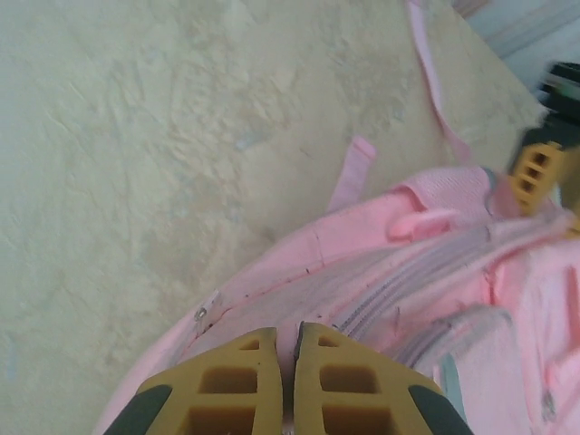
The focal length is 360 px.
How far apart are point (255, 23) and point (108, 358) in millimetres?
245

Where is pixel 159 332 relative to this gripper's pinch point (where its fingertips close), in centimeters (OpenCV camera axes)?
(-7.0, 2.9, 9.7)

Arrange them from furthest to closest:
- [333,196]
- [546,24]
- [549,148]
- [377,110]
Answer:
[546,24] → [377,110] → [333,196] → [549,148]

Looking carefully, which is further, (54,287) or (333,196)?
(333,196)

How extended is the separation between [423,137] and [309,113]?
0.485ft

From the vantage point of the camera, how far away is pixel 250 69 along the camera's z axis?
259mm

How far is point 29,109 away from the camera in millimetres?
178

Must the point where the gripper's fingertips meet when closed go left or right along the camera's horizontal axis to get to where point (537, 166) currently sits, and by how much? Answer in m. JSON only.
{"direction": "right", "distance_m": 0.158}

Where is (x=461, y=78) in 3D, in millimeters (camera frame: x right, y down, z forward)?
(215, -169, 438)

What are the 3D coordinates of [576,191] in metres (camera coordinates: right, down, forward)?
(0.185, -0.015, 0.227)

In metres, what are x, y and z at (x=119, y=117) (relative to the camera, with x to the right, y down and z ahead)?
(-0.096, -0.056, 0.201)

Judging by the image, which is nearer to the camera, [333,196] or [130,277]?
[130,277]

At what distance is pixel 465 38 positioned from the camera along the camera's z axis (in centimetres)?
46.4

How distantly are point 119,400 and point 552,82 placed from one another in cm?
29.4

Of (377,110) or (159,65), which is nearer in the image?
(159,65)

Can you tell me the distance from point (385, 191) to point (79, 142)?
0.236 metres

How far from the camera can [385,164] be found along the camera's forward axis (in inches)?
12.76

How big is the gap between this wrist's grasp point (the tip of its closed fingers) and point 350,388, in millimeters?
24

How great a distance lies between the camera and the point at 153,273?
0.195 m

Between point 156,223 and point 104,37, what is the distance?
0.112 meters

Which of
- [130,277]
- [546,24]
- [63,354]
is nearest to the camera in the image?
[63,354]

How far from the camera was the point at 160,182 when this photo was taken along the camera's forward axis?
0.208 metres

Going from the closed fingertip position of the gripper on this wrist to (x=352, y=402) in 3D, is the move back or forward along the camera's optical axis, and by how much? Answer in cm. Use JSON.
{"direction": "back", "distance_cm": 3.5}

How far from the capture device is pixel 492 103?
47.3cm

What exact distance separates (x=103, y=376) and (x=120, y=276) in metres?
0.049

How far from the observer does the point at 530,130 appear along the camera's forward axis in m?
0.221

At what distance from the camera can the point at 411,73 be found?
377 mm
